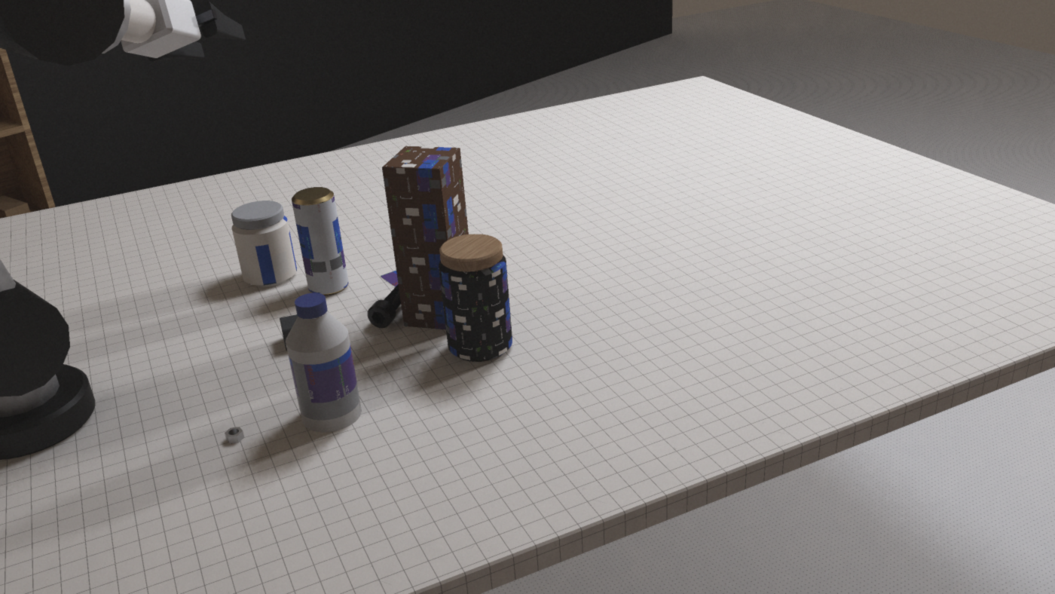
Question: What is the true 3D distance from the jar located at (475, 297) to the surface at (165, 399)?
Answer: About 36.0 cm, straight-line.

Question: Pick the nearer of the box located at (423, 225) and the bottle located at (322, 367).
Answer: That would be the bottle.

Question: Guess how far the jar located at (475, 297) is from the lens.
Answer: Roughly 103.2 cm from the viewpoint.

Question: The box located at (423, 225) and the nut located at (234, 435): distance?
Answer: Around 30.8 cm.

